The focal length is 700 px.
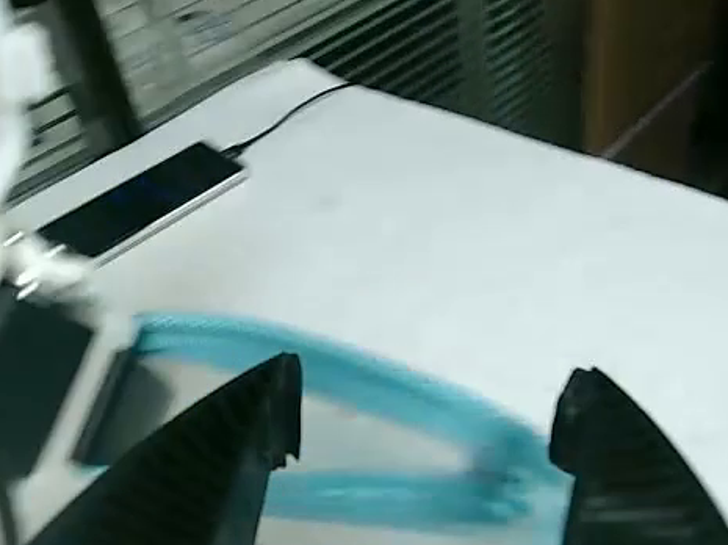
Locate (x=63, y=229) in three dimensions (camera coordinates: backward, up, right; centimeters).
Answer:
(-54.9, 3.4, -23.5)

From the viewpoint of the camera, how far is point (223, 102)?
670 millimetres

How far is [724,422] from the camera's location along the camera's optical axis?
0.348 meters

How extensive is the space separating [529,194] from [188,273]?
0.798 ft

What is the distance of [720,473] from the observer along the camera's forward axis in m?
0.328

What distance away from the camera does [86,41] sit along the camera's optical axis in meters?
0.627

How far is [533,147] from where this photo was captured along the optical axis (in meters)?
0.542

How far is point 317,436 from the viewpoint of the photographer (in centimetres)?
37.5

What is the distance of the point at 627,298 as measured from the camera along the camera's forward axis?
0.415 m

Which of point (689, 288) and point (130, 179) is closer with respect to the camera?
point (689, 288)

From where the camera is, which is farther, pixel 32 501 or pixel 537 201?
pixel 537 201

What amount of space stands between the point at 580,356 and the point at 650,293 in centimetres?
6.6

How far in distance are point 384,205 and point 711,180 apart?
1410 mm

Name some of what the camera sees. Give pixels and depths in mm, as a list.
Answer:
- phone (143, 201): 561 mm

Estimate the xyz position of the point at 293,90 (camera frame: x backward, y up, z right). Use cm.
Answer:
(-66.4, 17.2, -6.7)

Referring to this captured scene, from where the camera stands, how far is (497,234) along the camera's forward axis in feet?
1.545

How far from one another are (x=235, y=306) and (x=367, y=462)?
146 millimetres

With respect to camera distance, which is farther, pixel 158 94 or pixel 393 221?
pixel 158 94
